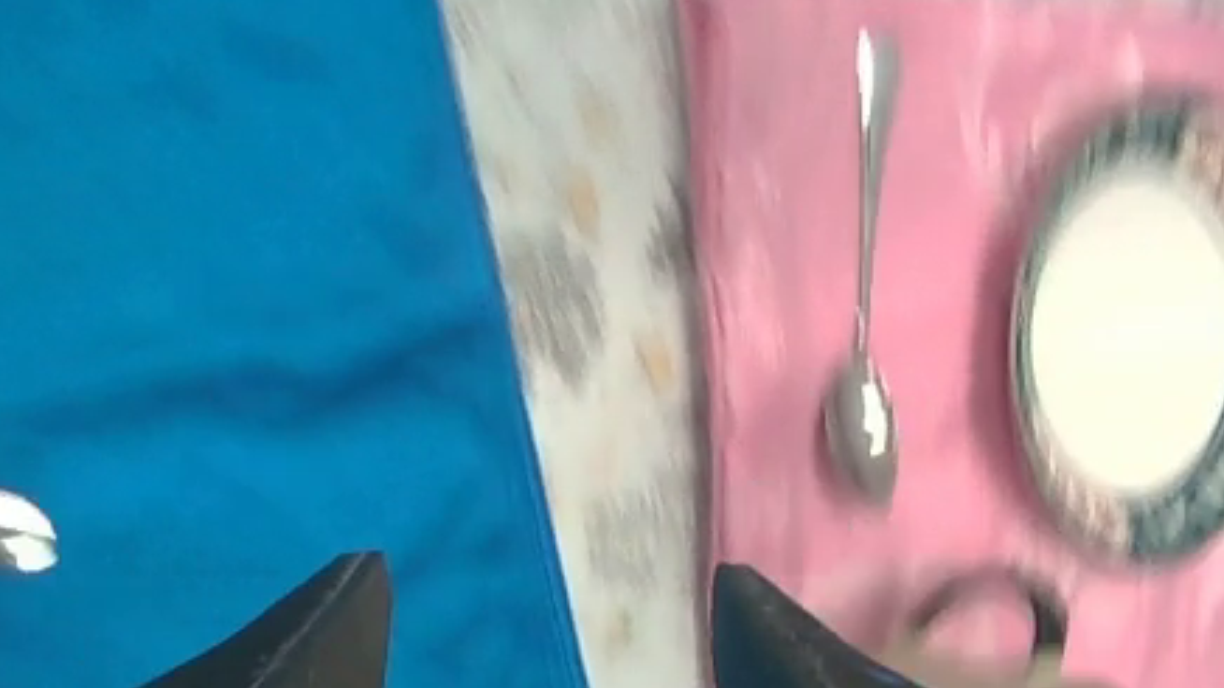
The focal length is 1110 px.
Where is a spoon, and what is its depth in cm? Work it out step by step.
Pixel: (863, 419)
Endpoints: (861, 32), (861, 492)
Apparent span = 492 - 32 = 460 px
Real span ≈ 16.8 cm
Distance = focal length * real span / apparent span = 1110 * 16.8 / 460 = 40.5 cm
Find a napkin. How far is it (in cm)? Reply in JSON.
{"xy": [82, 209], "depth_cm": 27.9}
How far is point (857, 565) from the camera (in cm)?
42.0
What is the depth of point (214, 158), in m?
0.294
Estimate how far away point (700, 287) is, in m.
0.368
